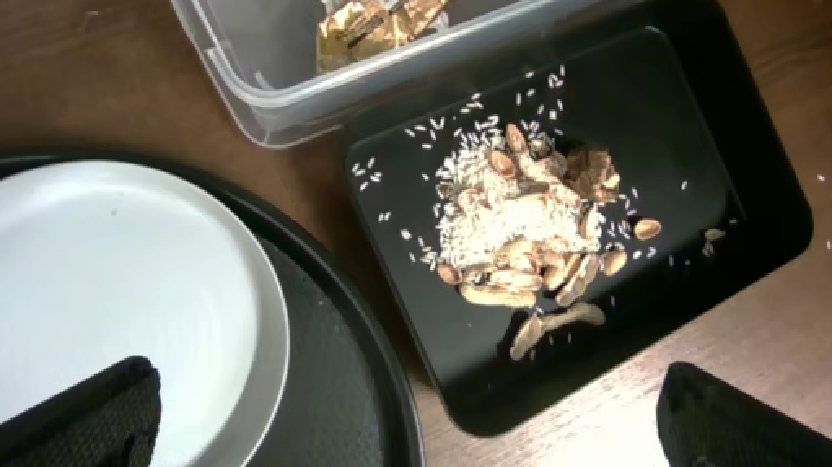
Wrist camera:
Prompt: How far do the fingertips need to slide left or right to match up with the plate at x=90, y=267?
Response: Left by 6.5 in.

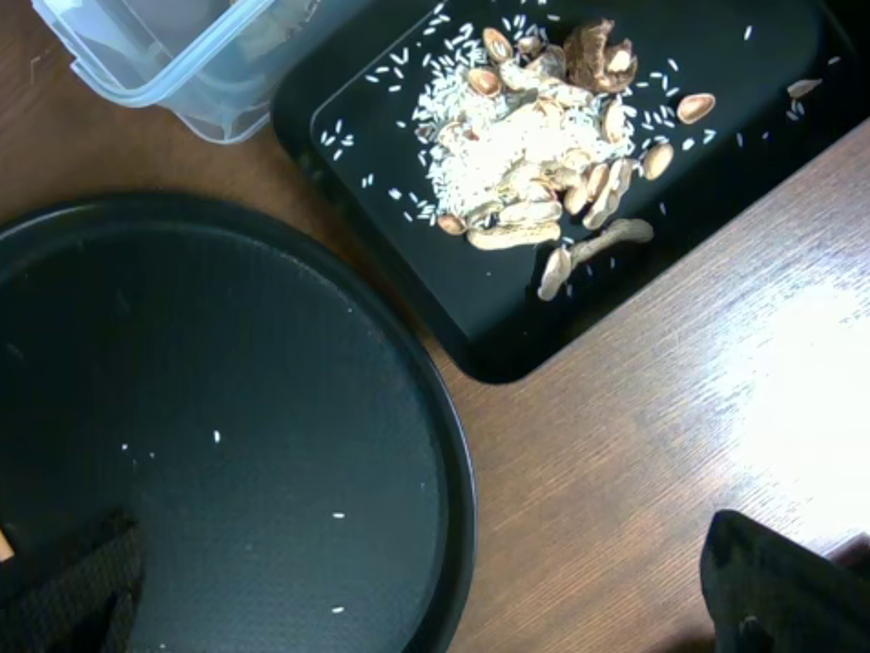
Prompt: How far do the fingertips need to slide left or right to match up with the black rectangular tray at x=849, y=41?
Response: Right by 8.5 in.

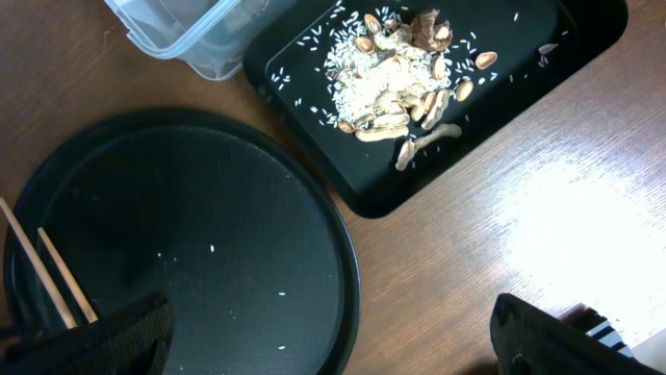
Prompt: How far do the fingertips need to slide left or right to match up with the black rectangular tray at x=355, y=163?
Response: Right by 0.9 in.

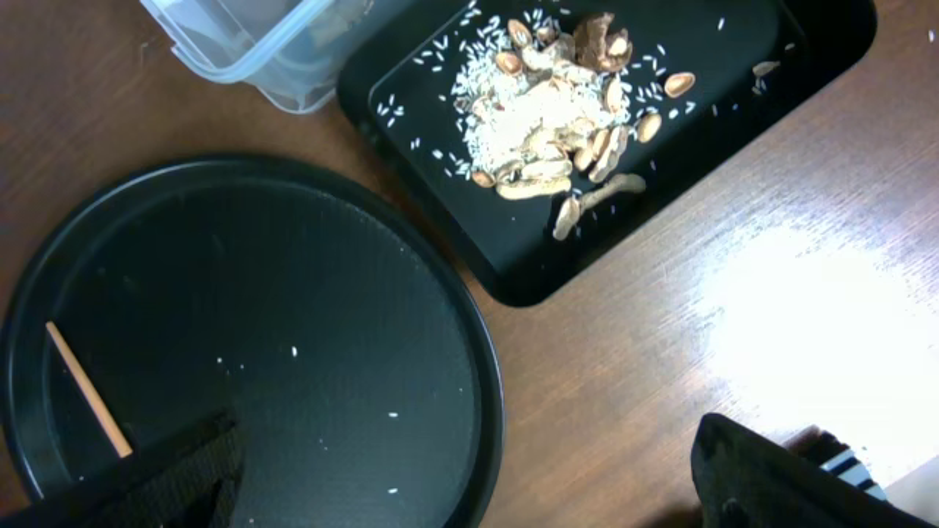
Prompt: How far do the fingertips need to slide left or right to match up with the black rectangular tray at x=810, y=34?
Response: Right by 8.5 in.

